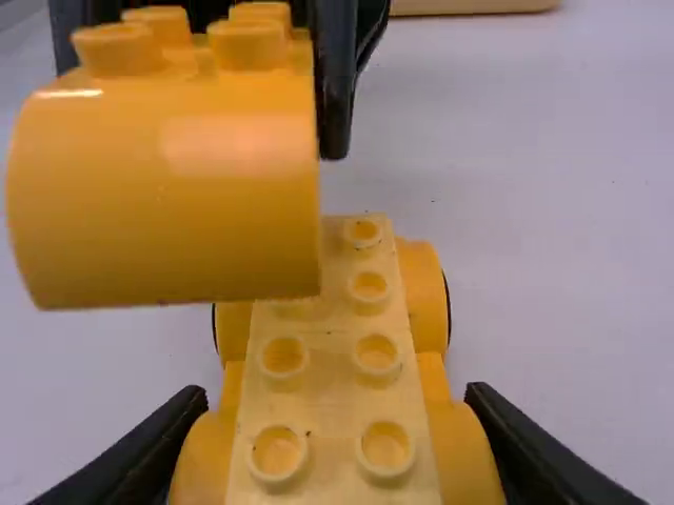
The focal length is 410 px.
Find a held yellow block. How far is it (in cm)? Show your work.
Pixel: (174, 189)
Endpoints: (8, 163), (317, 147)
Size in the image = sqrt((317 - 8)^2 + (163 - 147)^2) = 309 px
Actual size ≈ 3.2 cm
Depth = focal length * actual size / size in the image = 410 * 3.2 / 309 = 4.2 cm
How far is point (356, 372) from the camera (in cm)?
7.6
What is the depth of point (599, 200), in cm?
16.9
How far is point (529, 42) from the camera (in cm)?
30.0
